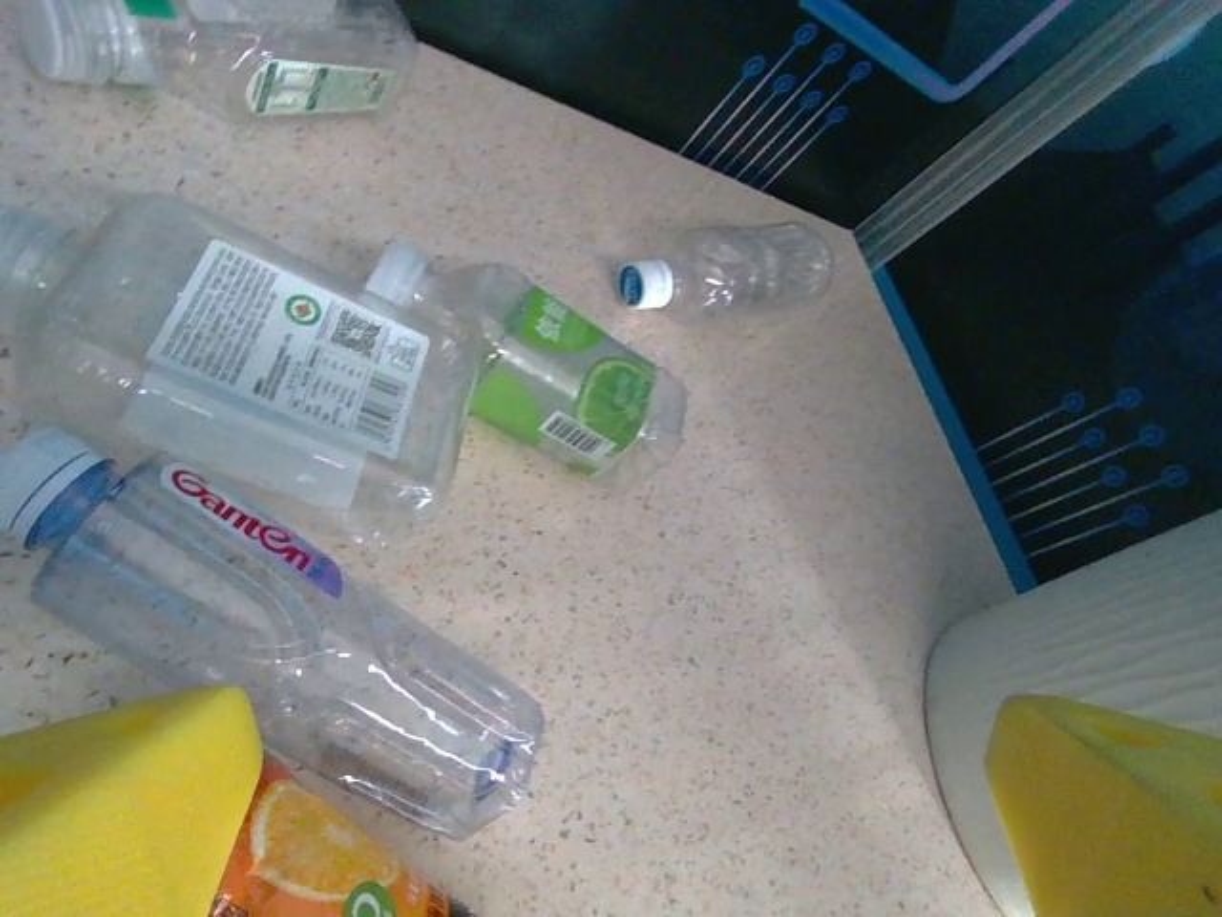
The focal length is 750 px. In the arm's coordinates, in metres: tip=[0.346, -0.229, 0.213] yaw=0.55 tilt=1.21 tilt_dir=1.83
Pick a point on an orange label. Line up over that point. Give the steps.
Orange label: pixel (302, 860)
Where the gripper would land: (286, 859)
Gap right in the image ≈ 0.004 m
Gap up in the image ≈ 0.000 m
Image right, in the arm's axes = (cos(yaw), sin(yaw)) = (cos(0.55), sin(0.55)) = (0.853, 0.523)
Image up, in the arm's axes = (-sin(yaw), cos(yaw)) = (-0.523, 0.853)
Move = gap right × image right + gap up × image up = 0.004 × (0.853, 0.523) + 0.000 × (-0.523, 0.853) = (0.003, 0.002) m
Target = tip + move = (0.346, -0.229) + (0.003, 0.002) = (0.349, -0.227) m
Distance to move = √(0.003² + 0.002²) = 0.004 m
Lined up before the move (within 0.02 m)? 0.004 < 0.02, so yes
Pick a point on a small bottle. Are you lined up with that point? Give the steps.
Small bottle: pixel (718, 268)
Where the gripper would land: (286, 859)
Gap right in the image ≈ 0.175 m
Gap up in the image ≈ 0.349 m
Image right, in the arm's axes = (cos(yaw), sin(yaw)) = (cos(0.55), sin(0.55)) = (0.853, 0.523)
Image up, in the arm's axes = (-sin(yaw), cos(yaw)) = (-0.523, 0.853)
Move = gap right × image right + gap up × image up = 0.175 × (0.853, 0.523) + 0.349 × (-0.523, 0.853) = (-0.033, 0.389) m
Target = tip + move = (0.346, -0.229) + (-0.033, 0.389) = (0.313, 0.160) m
Distance to move = √((-0.033)² + 0.389²) = 0.390 m
Lined up (within 0.02 m)? 0.390 ≥ 0.02, so no
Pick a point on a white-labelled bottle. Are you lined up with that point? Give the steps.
White-labelled bottle: pixel (243, 58)
Where the gripper would land: (286, 859)
Gap right in the image ≈ -0.100 m
Gap up in the image ≈ 0.311 m
Image right, in the arm's axes = (cos(yaw), sin(yaw)) = (cos(0.55), sin(0.55)) = (0.853, 0.523)
Image up, in the arm's axes = (-sin(yaw), cos(yaw)) = (-0.523, 0.853)
Move = gap right × image right + gap up × image up = -0.100 × (0.853, 0.523) + 0.311 × (-0.523, 0.853) = (-0.248, 0.213) m
Target = tip + move = (0.346, -0.229) + (-0.248, 0.213) = (0.098, -0.016) m
Distance to move = √((-0.248)² + 0.213²) = 0.327 m
Lined up (within 0.02 m)? 0.327 ≥ 0.02, so no
